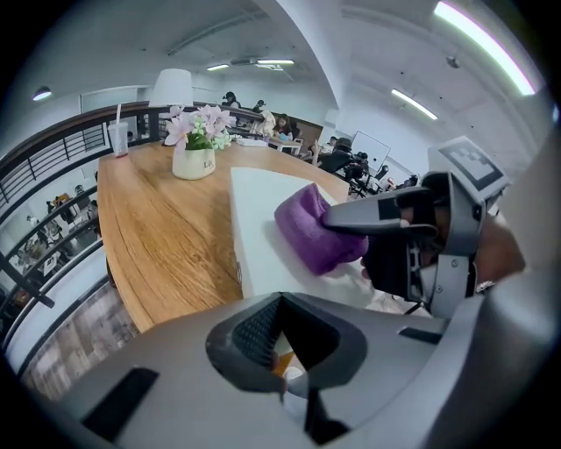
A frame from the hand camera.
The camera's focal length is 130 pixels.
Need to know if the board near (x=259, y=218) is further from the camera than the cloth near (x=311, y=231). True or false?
True.
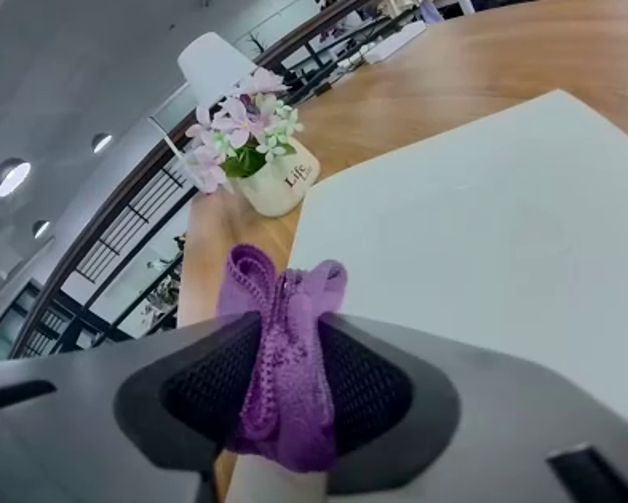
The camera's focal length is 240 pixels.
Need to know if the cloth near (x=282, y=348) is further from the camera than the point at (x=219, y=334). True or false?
True.
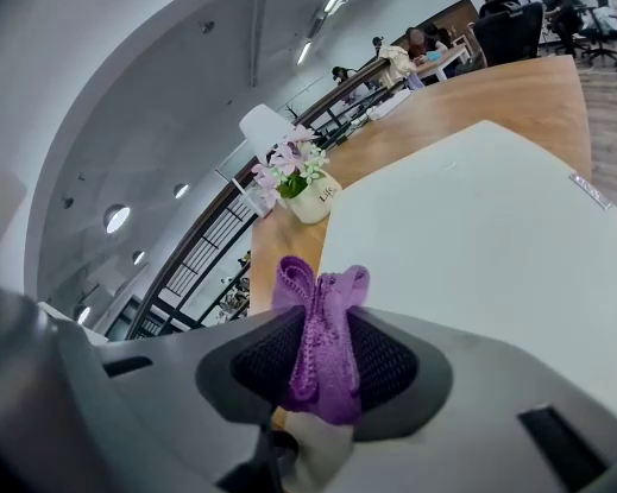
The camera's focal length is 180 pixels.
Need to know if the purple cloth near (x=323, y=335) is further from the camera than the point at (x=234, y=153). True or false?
False.
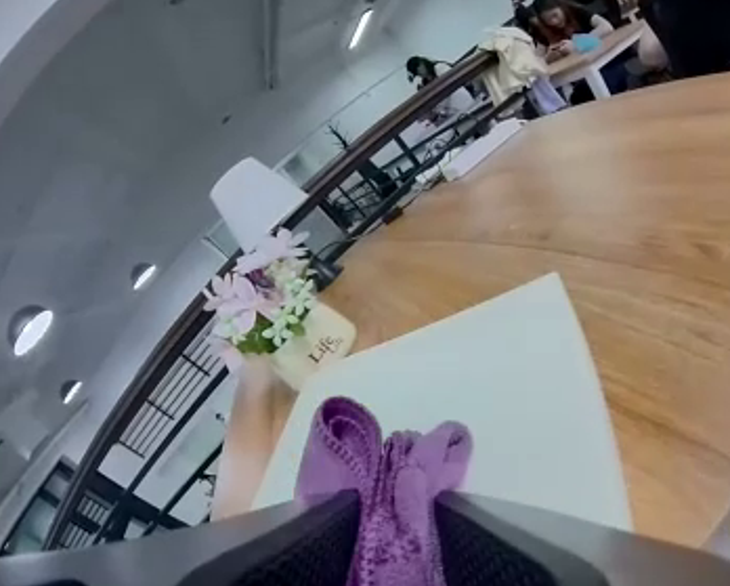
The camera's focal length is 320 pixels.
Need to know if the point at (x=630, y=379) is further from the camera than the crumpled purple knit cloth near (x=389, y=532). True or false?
True.
